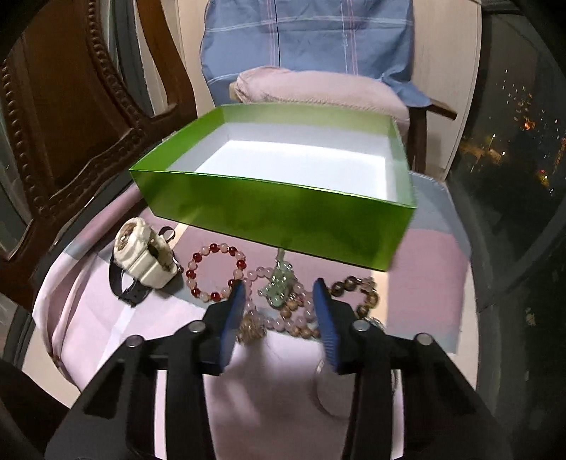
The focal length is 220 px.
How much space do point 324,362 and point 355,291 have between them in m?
0.063

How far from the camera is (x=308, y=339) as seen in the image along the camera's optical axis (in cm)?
14.0

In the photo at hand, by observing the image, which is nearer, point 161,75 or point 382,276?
point 382,276

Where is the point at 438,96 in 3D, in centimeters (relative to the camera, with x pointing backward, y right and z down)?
(-65.1, 72.9, -61.5)

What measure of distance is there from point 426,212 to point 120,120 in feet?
1.293

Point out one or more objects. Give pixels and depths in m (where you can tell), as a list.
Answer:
- green pendant (283, 287): 0.159 m
- open green box (276, 216): 0.165 m
- silver bangle (376, 322)
- cream watch (143, 255): 0.140 m

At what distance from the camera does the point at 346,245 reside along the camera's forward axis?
162mm

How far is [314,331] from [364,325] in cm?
7.5

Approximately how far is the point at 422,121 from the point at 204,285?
874 millimetres

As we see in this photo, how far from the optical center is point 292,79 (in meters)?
0.404

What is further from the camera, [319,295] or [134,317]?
[134,317]

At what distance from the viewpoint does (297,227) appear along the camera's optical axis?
167mm

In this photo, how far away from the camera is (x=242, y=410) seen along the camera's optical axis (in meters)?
0.106

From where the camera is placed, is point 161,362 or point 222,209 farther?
point 222,209

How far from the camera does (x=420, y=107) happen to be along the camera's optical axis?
0.580 metres

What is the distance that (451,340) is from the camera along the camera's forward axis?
0.115 m

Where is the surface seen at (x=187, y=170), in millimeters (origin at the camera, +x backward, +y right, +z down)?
(-287, -134, -86)

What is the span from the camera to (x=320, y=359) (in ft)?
0.422
